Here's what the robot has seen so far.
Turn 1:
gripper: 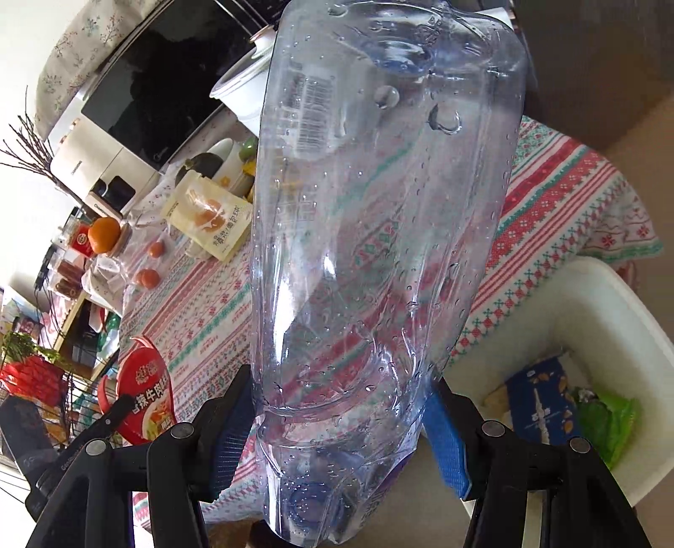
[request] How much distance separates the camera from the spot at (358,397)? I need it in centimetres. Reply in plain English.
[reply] About 7.9 cm.
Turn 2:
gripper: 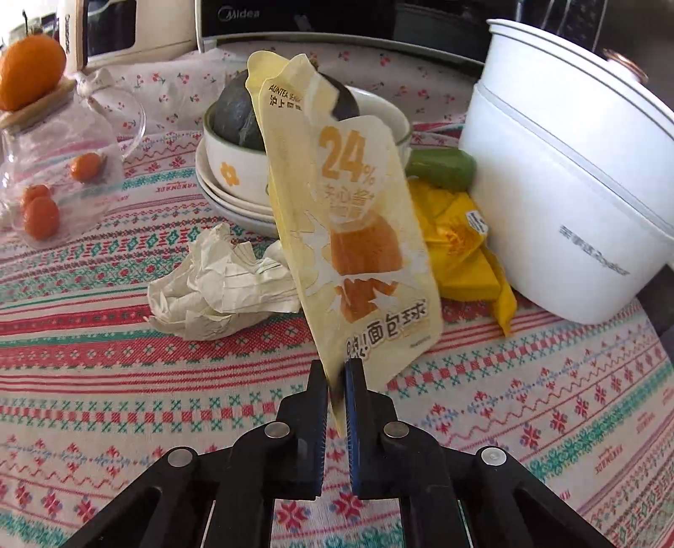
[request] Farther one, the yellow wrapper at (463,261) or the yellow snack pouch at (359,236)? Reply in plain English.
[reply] That's the yellow wrapper.
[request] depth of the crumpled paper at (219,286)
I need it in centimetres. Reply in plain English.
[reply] Roughly 13.8 cm.
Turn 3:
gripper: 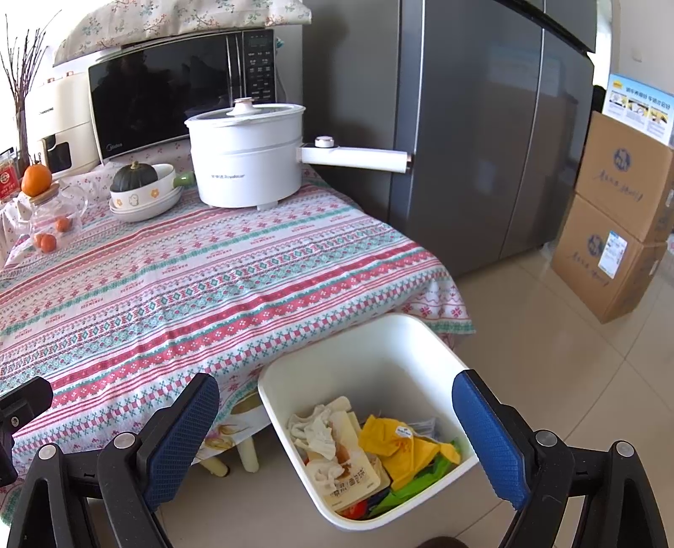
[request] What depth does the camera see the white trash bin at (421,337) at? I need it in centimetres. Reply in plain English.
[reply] Maybe 40.4 cm.
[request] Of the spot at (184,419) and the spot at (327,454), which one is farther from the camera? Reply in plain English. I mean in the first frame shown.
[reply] It would be the spot at (184,419).
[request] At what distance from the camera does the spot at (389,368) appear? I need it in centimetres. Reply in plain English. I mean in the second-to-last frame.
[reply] That's 12.3 cm.
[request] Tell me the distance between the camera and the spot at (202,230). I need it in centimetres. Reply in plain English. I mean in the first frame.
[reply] That's 44.6 cm.
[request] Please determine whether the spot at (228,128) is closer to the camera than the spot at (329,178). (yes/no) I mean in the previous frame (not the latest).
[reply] No
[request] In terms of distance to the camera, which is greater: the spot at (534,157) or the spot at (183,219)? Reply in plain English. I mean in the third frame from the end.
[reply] I think the spot at (183,219).
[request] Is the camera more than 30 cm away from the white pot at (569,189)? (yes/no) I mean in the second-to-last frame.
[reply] No
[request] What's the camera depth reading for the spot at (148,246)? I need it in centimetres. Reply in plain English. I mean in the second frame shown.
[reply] Maybe 20.9 cm.
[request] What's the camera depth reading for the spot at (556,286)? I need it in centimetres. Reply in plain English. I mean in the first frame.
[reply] That's 24.0 cm.
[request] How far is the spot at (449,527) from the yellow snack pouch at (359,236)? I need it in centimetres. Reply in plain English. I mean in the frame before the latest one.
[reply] Around 8.9 cm, point to point.
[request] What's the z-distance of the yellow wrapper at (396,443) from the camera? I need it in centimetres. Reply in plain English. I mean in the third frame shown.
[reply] I'd estimate 35.7 cm.
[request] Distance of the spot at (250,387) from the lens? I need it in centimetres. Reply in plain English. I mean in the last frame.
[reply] The spot at (250,387) sits about 34.8 cm away.
